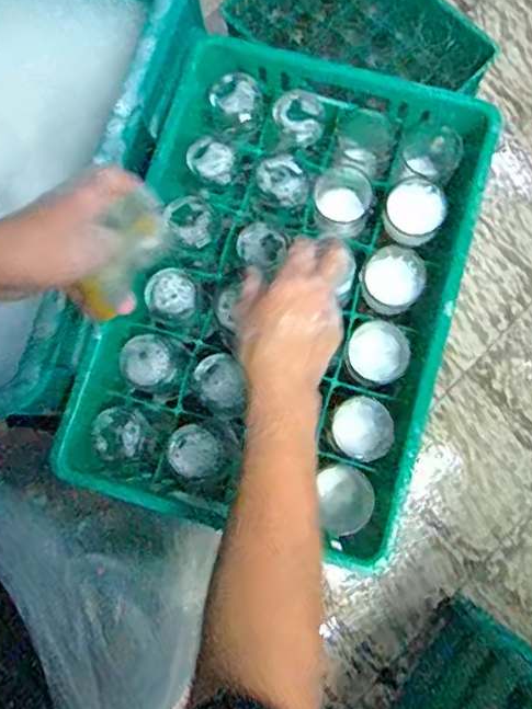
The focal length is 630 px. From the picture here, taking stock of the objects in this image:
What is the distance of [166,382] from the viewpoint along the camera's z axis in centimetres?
63.2

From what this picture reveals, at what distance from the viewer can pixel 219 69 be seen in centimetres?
66.5

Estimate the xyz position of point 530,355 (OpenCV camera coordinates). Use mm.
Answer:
(587, 2, 1381)

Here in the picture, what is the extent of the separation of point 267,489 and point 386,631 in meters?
1.02

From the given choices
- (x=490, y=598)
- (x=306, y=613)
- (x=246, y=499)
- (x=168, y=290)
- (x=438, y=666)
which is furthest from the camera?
(x=490, y=598)

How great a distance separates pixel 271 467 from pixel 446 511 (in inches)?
38.22

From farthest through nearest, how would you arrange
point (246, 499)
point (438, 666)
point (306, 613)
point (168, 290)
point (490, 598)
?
point (490, 598) → point (438, 666) → point (168, 290) → point (246, 499) → point (306, 613)

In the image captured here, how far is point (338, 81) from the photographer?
2.206 ft

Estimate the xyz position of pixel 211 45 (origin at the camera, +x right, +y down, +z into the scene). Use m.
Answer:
(-0.058, -0.329, 0.654)

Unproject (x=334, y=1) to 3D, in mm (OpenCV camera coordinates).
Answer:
(148, -771, 1329)

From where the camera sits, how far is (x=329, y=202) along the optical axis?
71.4 centimetres

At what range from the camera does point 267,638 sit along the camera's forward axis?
0.41 m

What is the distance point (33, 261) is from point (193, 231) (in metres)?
0.24

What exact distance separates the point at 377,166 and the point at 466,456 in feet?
2.78

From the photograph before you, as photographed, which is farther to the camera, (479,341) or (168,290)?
(479,341)

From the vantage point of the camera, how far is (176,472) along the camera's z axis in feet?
2.01

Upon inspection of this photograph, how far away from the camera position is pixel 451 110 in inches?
25.36

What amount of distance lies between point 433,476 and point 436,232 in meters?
0.84

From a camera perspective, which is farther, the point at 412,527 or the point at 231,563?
the point at 412,527

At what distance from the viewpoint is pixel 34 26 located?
733 mm

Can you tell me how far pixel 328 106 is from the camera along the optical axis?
0.69 m

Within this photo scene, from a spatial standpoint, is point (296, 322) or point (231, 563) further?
point (296, 322)

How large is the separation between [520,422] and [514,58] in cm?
91.1
